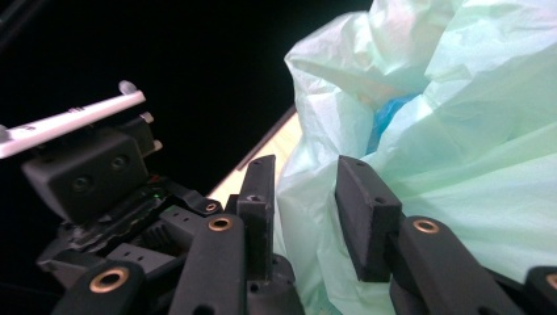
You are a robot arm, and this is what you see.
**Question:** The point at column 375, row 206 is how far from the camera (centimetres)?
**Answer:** 7 cm

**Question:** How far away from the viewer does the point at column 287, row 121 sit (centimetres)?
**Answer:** 47 cm

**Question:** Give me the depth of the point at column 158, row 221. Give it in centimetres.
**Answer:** 16 cm

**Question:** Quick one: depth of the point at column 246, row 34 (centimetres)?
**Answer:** 80 cm

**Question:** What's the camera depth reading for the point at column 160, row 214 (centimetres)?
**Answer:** 16 cm

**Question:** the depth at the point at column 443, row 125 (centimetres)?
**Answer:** 13 cm

